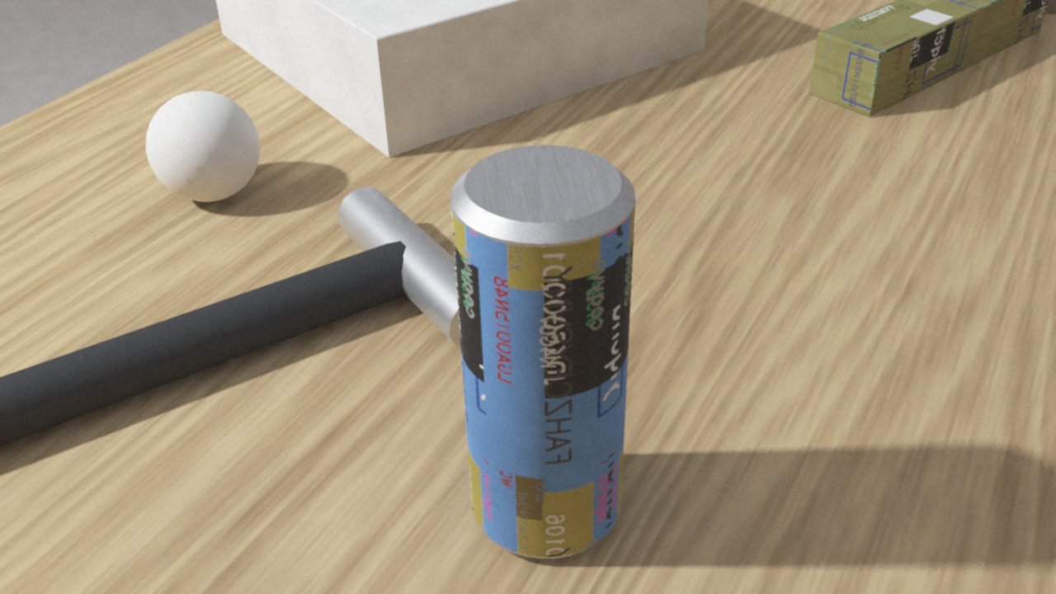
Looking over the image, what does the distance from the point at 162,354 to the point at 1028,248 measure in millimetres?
400

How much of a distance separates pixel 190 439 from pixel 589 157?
0.670ft

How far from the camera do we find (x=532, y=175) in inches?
12.07

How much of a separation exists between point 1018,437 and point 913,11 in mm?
343

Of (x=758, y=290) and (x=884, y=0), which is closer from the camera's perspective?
(x=758, y=290)

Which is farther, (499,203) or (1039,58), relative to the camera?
(1039,58)

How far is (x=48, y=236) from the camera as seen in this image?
0.538 m

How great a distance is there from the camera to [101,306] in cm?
48.7

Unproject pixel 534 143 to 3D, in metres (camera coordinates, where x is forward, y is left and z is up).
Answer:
(0.611, -0.004, 0.088)

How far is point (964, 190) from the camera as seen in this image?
0.559 metres

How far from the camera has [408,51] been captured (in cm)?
57.3

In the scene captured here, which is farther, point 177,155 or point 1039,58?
point 1039,58

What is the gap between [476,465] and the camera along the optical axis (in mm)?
351

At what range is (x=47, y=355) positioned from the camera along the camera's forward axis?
0.458m

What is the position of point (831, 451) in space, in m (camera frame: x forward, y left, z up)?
(0.403, -0.115, -0.059)

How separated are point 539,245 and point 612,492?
110 millimetres

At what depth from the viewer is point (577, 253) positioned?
0.288m
